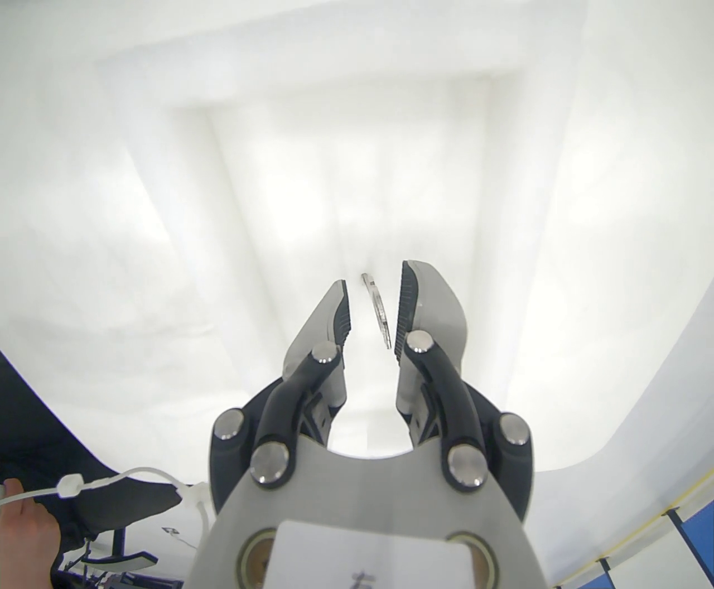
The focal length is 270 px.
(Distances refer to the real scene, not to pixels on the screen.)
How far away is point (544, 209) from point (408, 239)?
0.228 ft

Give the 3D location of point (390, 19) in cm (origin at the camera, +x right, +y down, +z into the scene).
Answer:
(1.3, -10.7, 10.5)

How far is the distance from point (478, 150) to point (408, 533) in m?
0.149

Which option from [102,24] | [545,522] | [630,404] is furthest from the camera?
[545,522]

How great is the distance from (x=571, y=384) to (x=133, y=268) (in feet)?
1.150

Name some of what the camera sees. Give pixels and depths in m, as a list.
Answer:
- small metal key (381,314): 0.170 m

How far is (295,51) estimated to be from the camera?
0.109 metres

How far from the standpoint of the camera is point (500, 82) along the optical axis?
11.5cm

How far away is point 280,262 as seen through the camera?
0.160m

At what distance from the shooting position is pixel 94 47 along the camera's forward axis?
0.346 ft

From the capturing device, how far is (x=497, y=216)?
0.142 metres

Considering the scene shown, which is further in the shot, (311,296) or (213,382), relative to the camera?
(213,382)

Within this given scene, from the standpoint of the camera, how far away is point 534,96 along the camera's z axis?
0.111 m

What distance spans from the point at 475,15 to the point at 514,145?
2.17 inches

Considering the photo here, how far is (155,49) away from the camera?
0.354 feet

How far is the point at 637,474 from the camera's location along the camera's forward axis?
174.8 centimetres

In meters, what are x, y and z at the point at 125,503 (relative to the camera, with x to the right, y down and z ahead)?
(-0.465, 0.446, 0.469)

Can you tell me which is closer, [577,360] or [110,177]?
[110,177]
